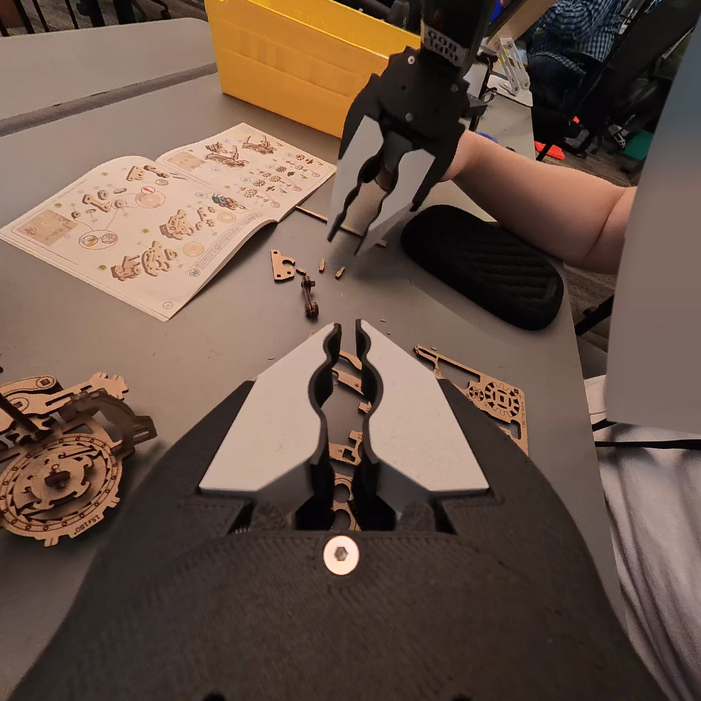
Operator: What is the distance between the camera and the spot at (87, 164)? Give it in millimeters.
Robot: 272
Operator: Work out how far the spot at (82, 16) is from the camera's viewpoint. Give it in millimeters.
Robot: 2143
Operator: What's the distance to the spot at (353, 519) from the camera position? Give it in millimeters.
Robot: 162
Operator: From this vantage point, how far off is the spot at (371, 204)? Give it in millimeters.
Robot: 355
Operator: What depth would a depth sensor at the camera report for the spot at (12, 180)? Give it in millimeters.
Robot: 240
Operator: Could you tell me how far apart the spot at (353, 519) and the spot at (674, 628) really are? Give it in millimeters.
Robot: 216
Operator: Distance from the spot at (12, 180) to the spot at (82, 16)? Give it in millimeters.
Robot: 3416
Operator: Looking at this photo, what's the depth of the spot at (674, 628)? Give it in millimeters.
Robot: 183
